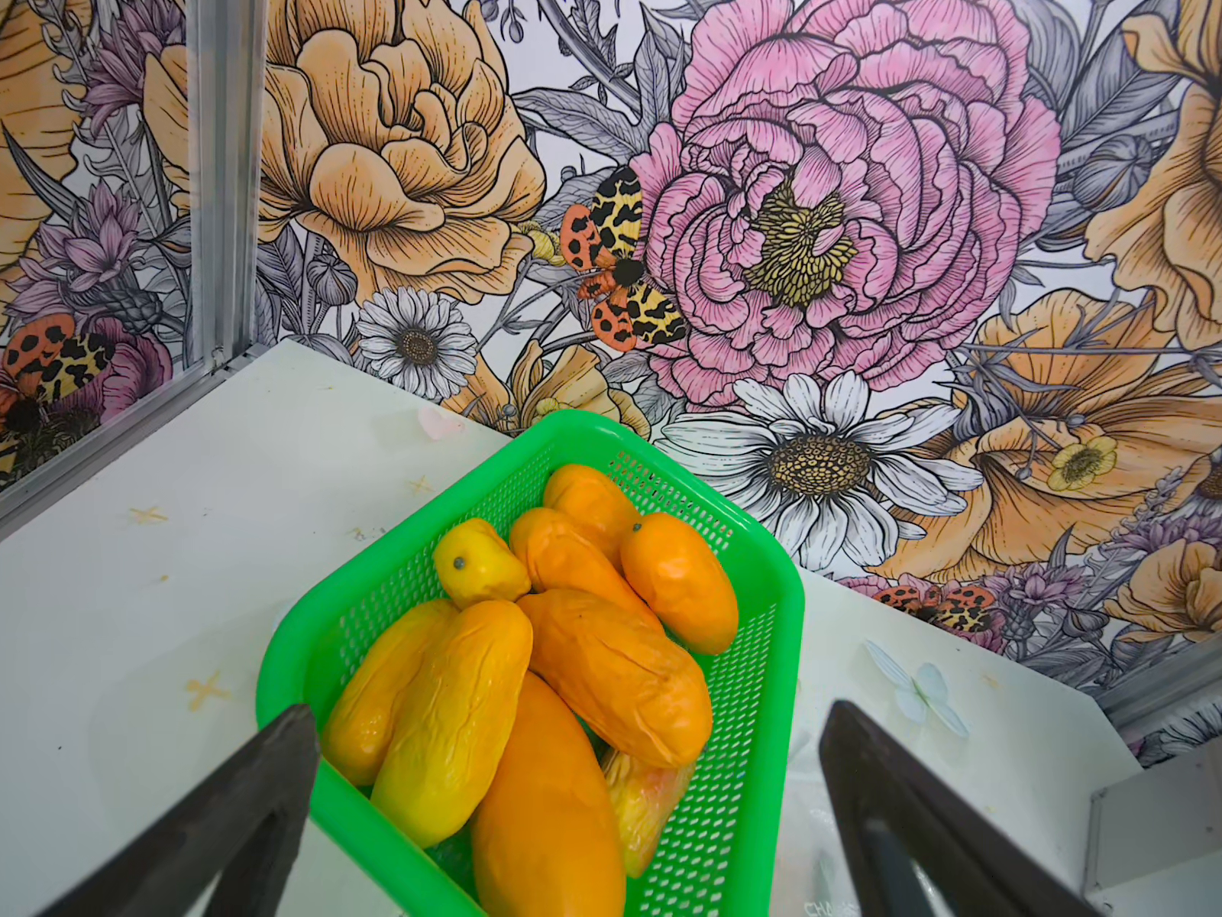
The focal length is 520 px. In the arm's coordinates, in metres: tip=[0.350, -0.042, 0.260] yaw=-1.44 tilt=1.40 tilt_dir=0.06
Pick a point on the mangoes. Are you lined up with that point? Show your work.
Mangoes: at (612, 674)
Where the gripper would land if it went straight down: below the image
Offset right in the image ≈ 0.090 m
Offset up in the image ≈ 0.118 m
Image right, in the arm's axes = (cos(yaw), sin(yaw)) = (cos(-1.44), sin(-1.44)) = (0.130, -0.991)
Image up, in the arm's axes = (-sin(yaw), cos(yaw)) = (0.991, 0.130)
Move = offset right × image right + offset up × image up = 0.090 × (0.130, -0.991) + 0.118 × (0.991, 0.130) = (0.129, -0.074) m
New position = tip + move = (0.350, -0.042) + (0.129, -0.074) = (0.479, -0.116) m
Distance to move = √(0.129² + (-0.074)²) = 0.149 m
Lined up (within 0.02 m)? 0.149 ≥ 0.02, so no
